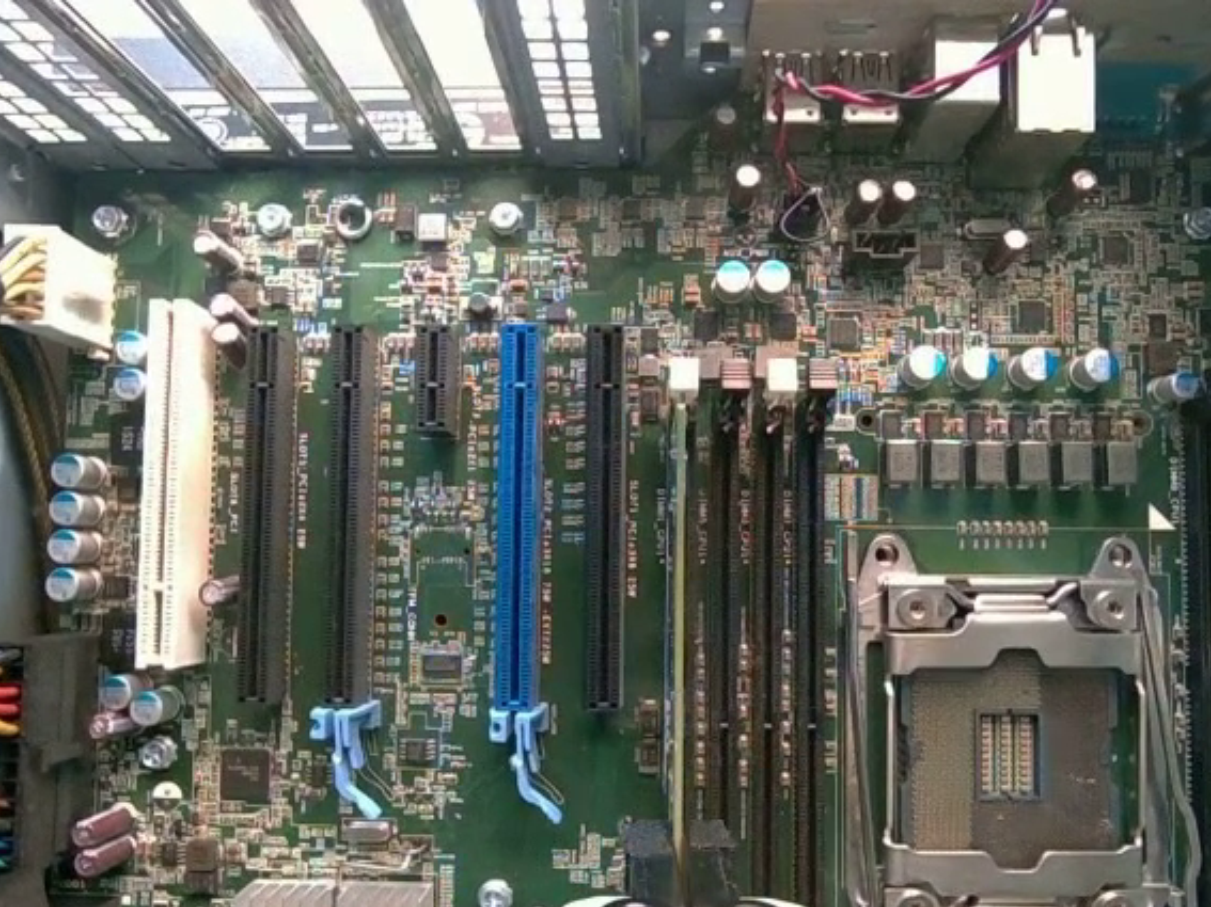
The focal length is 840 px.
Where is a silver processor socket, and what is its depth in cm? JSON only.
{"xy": [1015, 750], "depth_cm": 19.7}
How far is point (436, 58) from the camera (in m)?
0.167
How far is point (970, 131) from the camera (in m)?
0.192
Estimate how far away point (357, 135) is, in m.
0.197
